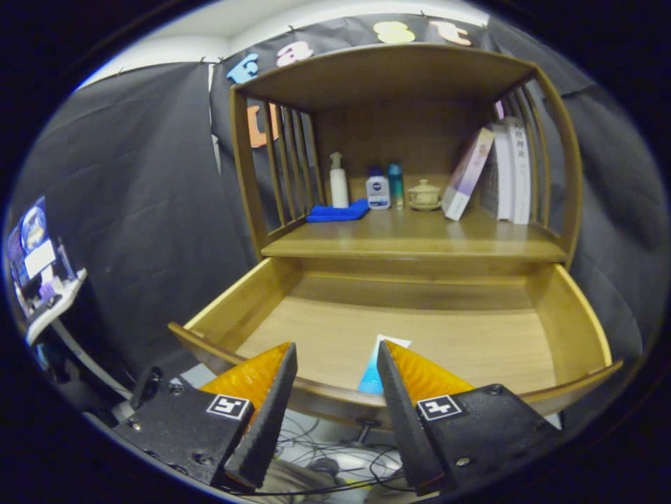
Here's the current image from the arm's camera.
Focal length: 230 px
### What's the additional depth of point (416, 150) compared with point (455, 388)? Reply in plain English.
It's 44.9 cm farther away.

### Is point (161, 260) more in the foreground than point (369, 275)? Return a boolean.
False

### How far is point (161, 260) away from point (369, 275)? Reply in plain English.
My estimate is 101.7 cm.

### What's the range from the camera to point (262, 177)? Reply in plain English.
103.8 cm or so.

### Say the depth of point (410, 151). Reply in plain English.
Depth: 53.0 cm.

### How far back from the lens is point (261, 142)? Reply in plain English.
91.2 cm from the camera.

